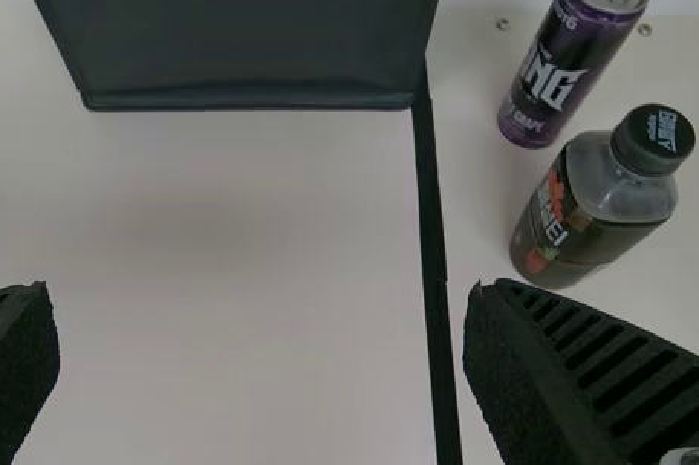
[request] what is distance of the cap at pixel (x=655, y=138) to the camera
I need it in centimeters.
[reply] Looks like 32.9 cm.
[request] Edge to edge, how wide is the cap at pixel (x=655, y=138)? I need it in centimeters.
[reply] Something like 4.2 cm.
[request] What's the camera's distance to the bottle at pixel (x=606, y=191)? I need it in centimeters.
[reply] Looks like 35.5 cm.
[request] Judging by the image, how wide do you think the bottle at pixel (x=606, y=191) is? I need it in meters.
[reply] roughly 0.075 m
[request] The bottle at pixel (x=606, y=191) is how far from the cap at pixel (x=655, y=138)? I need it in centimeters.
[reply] I'd say 4.0 cm.
